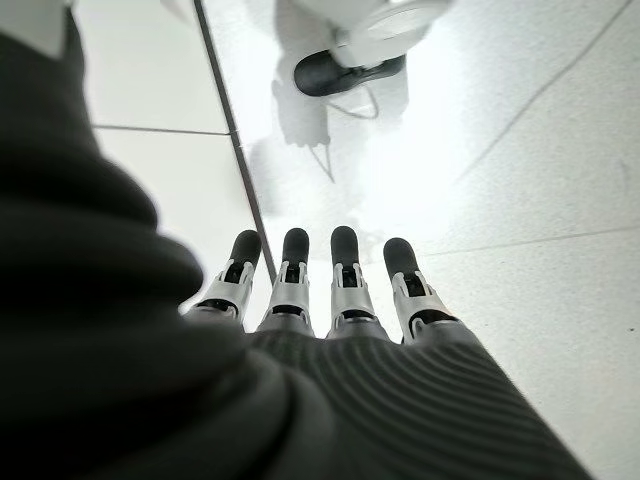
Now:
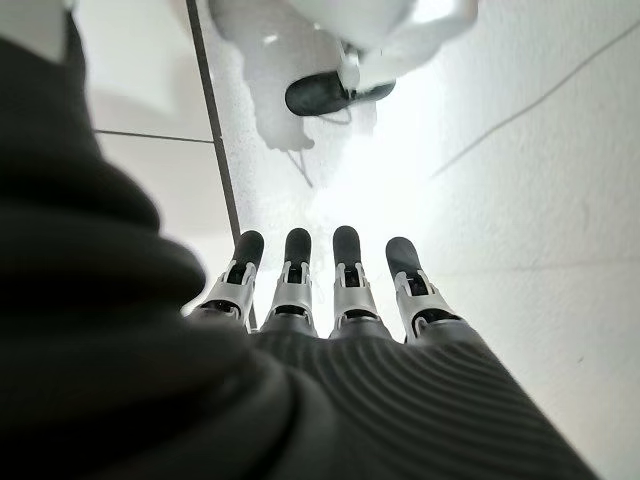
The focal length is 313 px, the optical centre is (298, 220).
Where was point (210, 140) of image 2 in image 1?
[226, 132]
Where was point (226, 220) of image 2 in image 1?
[248, 215]
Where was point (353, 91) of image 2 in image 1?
[359, 67]
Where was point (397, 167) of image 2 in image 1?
[415, 144]
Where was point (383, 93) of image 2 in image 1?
[396, 66]
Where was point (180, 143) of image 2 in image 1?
[197, 138]
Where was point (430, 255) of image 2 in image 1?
[457, 231]
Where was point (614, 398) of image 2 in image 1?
out of view
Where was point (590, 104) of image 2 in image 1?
[621, 56]
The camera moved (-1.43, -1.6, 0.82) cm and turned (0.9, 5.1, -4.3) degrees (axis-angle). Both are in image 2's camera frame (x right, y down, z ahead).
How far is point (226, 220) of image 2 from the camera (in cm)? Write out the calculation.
Same point in image 1: (248, 215)
Lens distortion: small
Corrected for the turn = (248, 215) rotated by (-0.9, -5.1, 4.3) degrees = (219, 215)
Shift in x = 219 - 226 = -7 px, too small to triangulate
Depth ≈ 52.7 cm
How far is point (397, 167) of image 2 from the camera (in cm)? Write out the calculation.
Same point in image 1: (415, 144)
Lens distortion: small
Corrected for the turn = (415, 144) rotated by (-0.9, -5.1, 4.3) degrees = (389, 159)
Shift in x = 389 - 397 = -8 px, too small to triangulate
Depth ≈ 57.9 cm
